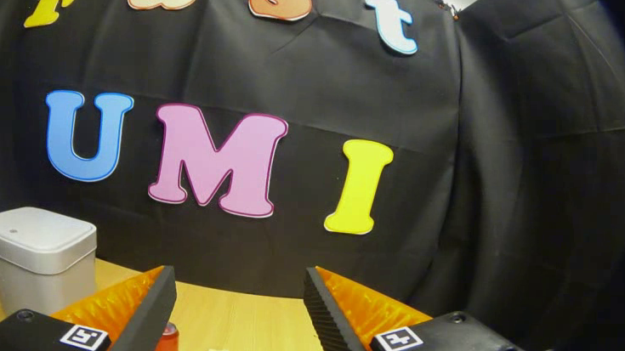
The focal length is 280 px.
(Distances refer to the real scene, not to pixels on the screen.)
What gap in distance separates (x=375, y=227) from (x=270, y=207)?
32.7 centimetres

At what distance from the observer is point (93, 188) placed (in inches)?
23.75

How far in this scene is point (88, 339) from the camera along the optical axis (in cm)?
4.7

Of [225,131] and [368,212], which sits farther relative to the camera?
[368,212]

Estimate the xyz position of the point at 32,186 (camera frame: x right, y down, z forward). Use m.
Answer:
(-0.889, 0.060, 0.525)

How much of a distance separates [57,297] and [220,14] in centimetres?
86.6

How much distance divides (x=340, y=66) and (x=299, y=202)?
0.447m

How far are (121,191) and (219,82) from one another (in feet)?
1.485

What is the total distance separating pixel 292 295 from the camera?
0.813m

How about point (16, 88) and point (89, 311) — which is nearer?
point (89, 311)

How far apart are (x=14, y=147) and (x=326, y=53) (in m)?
1.087

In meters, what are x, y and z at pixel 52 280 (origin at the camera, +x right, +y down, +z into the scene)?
(-0.379, 0.203, 0.240)

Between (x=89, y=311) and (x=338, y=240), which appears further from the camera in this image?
(x=338, y=240)

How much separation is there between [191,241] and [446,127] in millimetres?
895

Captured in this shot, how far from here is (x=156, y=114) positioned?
610 mm

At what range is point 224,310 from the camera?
0.652 m

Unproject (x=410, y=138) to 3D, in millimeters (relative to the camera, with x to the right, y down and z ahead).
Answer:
(304, -121, 783)

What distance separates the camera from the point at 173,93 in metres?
0.615

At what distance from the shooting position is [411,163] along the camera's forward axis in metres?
0.791

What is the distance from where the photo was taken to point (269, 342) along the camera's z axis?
0.553 meters

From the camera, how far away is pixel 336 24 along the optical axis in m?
0.707
